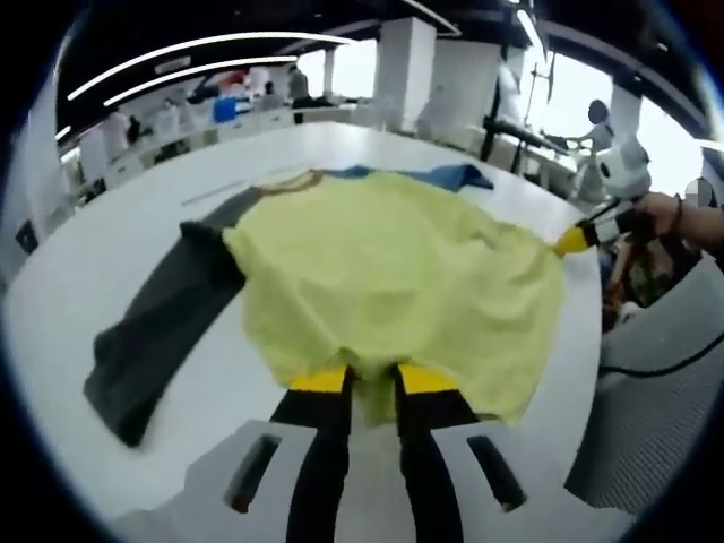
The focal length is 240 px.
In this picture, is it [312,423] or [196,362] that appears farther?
[196,362]

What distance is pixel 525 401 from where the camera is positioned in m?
0.121

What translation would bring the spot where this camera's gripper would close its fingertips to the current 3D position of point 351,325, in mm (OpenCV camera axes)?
(-10, -11, 31)

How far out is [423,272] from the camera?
0.211 metres

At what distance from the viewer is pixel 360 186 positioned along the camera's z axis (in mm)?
348

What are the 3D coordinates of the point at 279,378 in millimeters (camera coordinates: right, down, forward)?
(-57, 71, 131)

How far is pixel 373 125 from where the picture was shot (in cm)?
234.2

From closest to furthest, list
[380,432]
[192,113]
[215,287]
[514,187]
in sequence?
[380,432]
[215,287]
[514,187]
[192,113]

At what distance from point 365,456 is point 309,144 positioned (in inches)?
27.90

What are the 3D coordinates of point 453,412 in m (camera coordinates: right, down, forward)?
(0.030, 0.054, 0.072)

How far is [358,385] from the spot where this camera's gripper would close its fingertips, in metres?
0.017

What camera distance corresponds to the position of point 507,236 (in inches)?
10.64

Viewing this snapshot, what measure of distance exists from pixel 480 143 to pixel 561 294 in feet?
6.762

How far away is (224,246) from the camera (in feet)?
0.665

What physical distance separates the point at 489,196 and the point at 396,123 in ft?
12.699

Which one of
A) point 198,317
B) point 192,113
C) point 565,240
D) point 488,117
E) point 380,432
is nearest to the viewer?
point 380,432

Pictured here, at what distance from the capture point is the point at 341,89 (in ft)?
15.423

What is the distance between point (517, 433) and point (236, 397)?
18.1 centimetres

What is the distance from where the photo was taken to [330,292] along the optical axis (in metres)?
0.174

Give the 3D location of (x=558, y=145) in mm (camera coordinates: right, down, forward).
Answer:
(586, -377, 506)

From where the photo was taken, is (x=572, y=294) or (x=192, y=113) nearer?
(x=572, y=294)

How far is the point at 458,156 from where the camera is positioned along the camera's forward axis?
24.89 inches

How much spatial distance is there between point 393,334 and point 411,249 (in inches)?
4.27

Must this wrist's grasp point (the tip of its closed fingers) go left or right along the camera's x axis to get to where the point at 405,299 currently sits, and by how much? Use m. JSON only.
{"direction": "right", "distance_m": 0.029}

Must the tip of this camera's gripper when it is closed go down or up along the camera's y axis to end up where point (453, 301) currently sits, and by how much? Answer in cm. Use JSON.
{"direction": "up", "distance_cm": 2.2}

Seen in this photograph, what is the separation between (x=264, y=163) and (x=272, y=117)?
201.6cm
